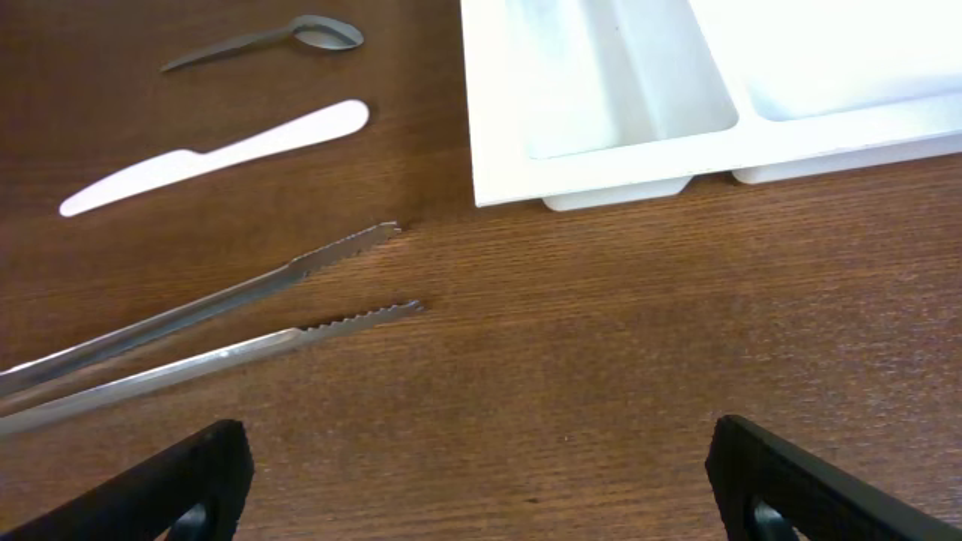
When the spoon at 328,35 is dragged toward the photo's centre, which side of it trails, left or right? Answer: left
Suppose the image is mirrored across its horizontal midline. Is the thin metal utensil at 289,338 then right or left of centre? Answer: left
